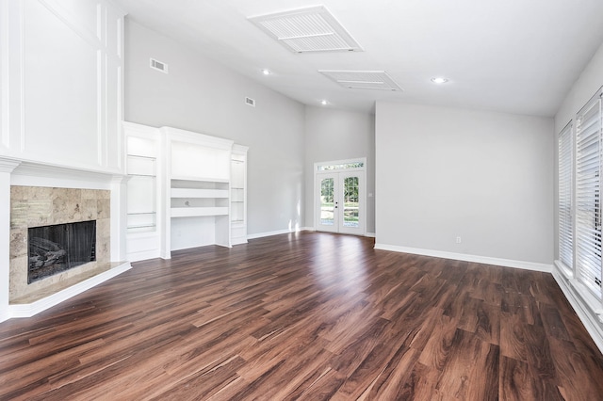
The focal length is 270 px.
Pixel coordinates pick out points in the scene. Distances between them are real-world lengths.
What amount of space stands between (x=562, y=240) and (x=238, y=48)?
582 cm

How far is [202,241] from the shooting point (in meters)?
6.06

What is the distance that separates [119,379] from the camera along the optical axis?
1.68 m

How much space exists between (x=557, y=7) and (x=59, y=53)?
4707mm

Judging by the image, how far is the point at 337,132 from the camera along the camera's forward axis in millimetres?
8383

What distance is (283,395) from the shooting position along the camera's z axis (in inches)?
61.7

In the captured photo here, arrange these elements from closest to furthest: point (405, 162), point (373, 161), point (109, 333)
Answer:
point (109, 333), point (405, 162), point (373, 161)

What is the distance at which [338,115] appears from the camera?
8344 mm

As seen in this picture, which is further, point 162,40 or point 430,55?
point 162,40

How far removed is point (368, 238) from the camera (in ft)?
24.2

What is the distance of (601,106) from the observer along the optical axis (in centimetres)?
236

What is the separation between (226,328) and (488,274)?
389cm

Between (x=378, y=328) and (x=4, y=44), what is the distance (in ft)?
13.7

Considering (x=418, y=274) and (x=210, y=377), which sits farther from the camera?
(x=418, y=274)

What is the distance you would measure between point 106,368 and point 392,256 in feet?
14.9

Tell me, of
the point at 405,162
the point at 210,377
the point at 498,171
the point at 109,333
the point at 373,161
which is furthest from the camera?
the point at 373,161

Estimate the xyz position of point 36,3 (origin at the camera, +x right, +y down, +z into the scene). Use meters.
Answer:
(-2.70, -2.01, 2.76)

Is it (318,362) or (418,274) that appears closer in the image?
(318,362)

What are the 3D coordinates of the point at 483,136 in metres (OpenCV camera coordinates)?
(3.19, -1.11, 4.74)

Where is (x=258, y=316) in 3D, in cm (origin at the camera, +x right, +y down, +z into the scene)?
(-41, 111, 259)

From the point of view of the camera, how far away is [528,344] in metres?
2.18

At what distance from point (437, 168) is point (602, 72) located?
299cm

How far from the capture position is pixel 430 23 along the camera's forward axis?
254 centimetres
